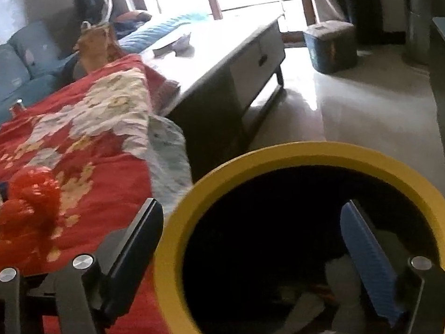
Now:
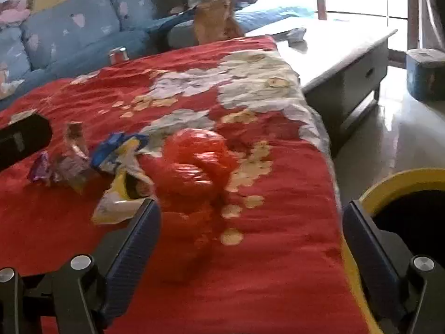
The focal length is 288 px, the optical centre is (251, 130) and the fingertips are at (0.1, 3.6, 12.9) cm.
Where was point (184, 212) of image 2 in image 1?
[9, 239]
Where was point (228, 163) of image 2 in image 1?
[46, 190]
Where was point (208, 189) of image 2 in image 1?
[28, 216]
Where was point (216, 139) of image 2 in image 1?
[41, 172]
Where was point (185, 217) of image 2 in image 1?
[9, 243]
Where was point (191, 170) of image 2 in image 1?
[16, 203]
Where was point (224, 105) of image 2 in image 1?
[71, 136]
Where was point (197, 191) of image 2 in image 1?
[19, 220]
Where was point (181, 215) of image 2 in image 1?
[7, 242]
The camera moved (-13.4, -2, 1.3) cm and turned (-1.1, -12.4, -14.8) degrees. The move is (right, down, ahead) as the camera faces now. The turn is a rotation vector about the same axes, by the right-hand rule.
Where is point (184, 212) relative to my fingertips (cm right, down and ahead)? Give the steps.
Match in image 1: (9, 239)
Lens distortion: too large to triangulate
Depth ≈ 20.0 cm
Right of the camera ≈ -4.9 cm
Down from the camera ≈ 6.0 cm
Offset = (right, down, depth) - fingertips = (-4.9, 6.0, 20.0) - (0.1, 3.6, 12.9) = (-5.0, 2.4, 7.1) cm
Would closing now pinch that exact spot? no
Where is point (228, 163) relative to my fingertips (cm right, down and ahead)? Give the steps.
Match in image 1: (46, 190)
Lens distortion: too large to triangulate
Depth ≈ 24.9 cm
Right of the camera = (x - centre x) * depth / focal length = (228 - 251) * 24.9 / 288 = -2.0 cm
Down from the camera = (y - centre y) * depth / focal length = (163 - 130) * 24.9 / 288 = 2.9 cm
Offset = (right, down, depth) - fingertips = (-2.0, 2.9, 24.9) - (0.1, 3.6, 12.9) = (-2.1, -0.7, 12.0) cm
Would closing now pinch that exact spot? no
